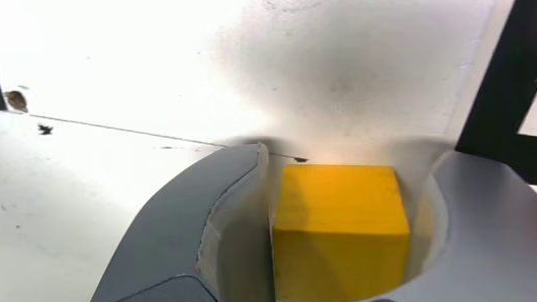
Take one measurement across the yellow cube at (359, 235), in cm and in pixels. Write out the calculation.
Physical span ≈ 3.9 cm
Edges: (274, 235), (408, 235)
Span in the image = 408 - 274 = 134 px
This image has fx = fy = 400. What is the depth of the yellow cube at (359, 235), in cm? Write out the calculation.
Depth = focal length · physical span / span in the image = 400 · 3.9 / 134 = 11.6 cm
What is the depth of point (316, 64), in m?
0.130
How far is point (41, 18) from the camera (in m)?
0.135
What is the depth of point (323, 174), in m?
0.143
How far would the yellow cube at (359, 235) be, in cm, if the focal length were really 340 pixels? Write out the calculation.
Depth = focal length · physical span / span in the image = 340 · 3.9 / 134 = 9.9 cm
